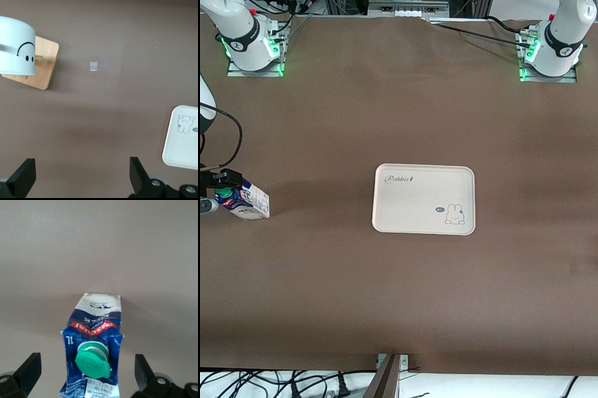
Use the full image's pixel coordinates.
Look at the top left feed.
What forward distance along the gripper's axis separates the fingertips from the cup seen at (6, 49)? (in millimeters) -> 97 millimeters
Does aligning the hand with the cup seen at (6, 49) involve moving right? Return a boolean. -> False
